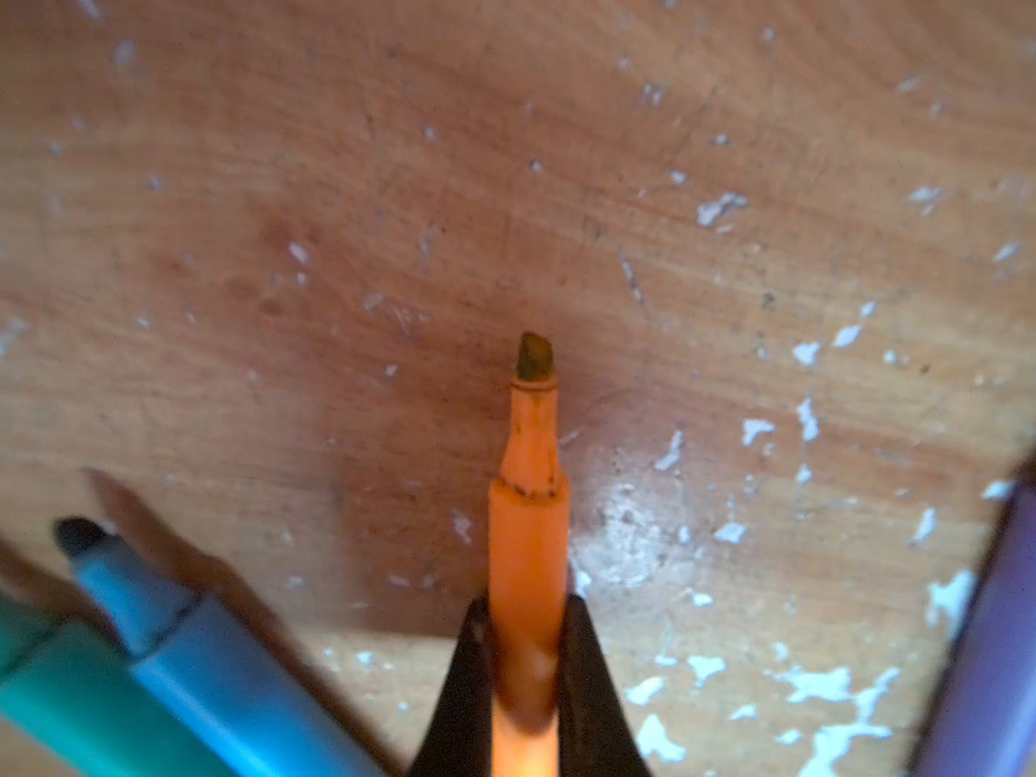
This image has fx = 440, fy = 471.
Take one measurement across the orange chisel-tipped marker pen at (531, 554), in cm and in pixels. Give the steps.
Real size ≈ 1.4 cm
Opposite edges: (489, 554), (566, 554)
Size in pixels = 566 - 489 = 77 px
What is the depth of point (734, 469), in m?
0.09
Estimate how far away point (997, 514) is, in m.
0.10
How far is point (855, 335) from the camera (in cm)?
8.5
